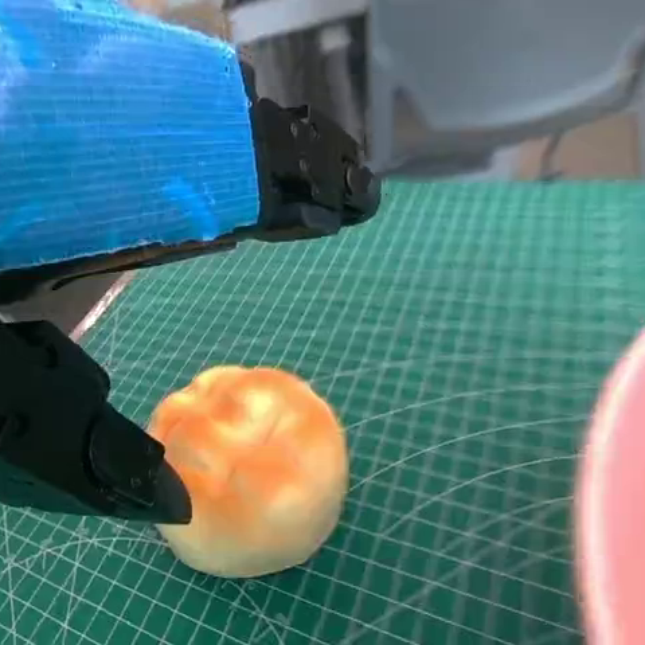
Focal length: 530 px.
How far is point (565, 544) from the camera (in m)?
0.169
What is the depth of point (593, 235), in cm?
26.7
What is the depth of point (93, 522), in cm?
21.8
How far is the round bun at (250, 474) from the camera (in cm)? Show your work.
Physical size ≈ 7.0 cm
Opposite edges: (238, 366), (262, 574)
Size in the image = √((262 − 238)² + (574 − 366)²) = 209 px
Distance = focal length × physical size ÷ size in the image = 530 × 7.0 ÷ 209 = 17.8 cm
